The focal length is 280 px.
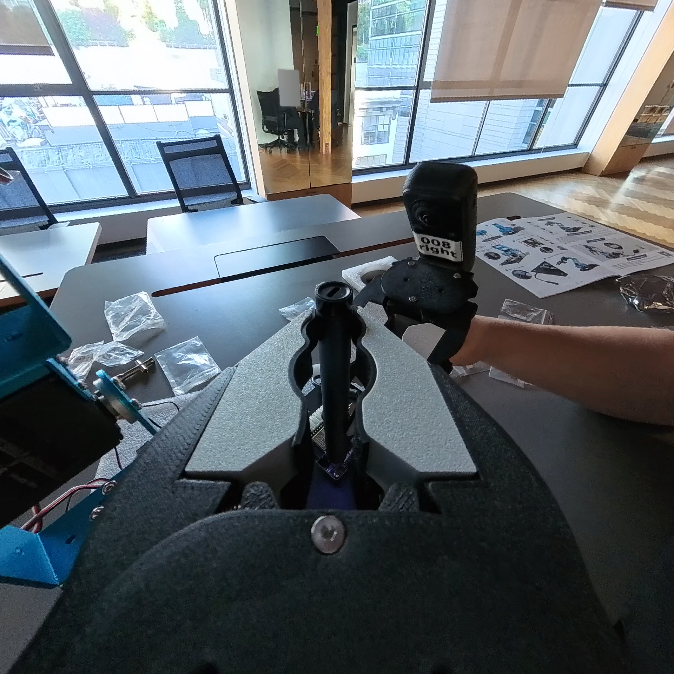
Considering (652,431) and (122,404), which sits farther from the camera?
(652,431)

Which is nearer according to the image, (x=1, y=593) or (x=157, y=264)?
(x=1, y=593)

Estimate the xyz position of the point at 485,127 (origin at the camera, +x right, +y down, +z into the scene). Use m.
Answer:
(2.107, -2.970, 4.017)

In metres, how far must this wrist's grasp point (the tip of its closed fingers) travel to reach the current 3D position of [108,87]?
3.573

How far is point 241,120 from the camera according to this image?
2739mm

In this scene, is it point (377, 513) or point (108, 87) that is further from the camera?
point (108, 87)

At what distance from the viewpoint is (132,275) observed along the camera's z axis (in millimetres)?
546

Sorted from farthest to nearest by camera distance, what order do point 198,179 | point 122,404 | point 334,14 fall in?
1. point 334,14
2. point 198,179
3. point 122,404

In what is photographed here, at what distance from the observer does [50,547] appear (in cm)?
11.4

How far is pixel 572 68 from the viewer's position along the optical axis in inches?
150.28

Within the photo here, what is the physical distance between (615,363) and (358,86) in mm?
3966

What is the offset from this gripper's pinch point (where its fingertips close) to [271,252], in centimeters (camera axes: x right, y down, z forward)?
(-14.4, -17.1, 46.6)

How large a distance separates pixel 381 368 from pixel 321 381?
6.8 cm

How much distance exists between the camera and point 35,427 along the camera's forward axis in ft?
0.254

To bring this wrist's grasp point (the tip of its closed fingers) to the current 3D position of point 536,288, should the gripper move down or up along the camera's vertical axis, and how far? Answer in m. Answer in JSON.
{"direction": "up", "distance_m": 0.075}

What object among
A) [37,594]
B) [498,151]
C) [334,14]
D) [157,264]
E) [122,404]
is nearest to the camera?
[122,404]

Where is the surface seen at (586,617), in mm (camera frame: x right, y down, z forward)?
(39, 43, 44)

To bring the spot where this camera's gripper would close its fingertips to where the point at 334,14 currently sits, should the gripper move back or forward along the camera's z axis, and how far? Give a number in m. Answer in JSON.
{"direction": "forward", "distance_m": 2.114}

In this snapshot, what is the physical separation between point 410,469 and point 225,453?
0.143 ft

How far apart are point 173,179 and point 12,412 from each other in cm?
242.1

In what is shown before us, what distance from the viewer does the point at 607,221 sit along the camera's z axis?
3.341 metres

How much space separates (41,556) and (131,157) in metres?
3.640

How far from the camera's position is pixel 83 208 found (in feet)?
8.932

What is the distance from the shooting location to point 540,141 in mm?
4536

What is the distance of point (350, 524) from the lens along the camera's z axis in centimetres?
5.2

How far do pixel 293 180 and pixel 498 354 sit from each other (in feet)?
9.947

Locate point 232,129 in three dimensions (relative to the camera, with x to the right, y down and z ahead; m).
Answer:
(-1.071, -2.132, 2.899)
